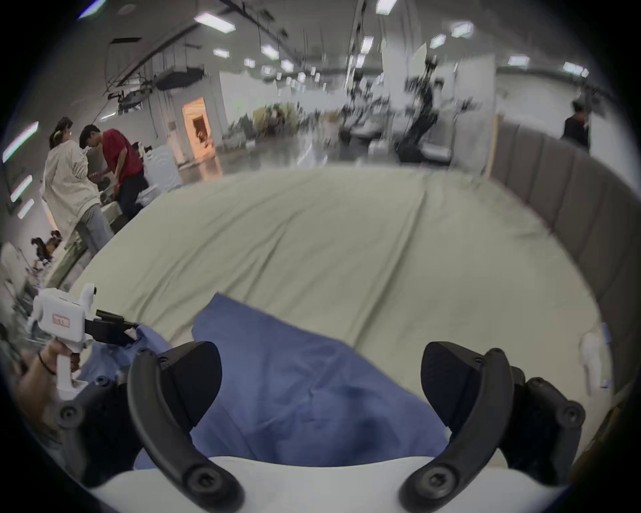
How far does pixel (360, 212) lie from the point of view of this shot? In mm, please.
It's about 448 millimeters away.
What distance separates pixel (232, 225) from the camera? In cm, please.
45.9 centimeters, roughly.
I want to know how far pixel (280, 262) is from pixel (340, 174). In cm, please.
About 49.8 centimeters.
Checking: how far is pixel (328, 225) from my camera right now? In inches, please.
16.3 inches from the camera.
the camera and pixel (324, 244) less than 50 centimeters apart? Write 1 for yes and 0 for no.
1
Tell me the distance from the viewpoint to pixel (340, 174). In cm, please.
Around 68.5 centimeters.
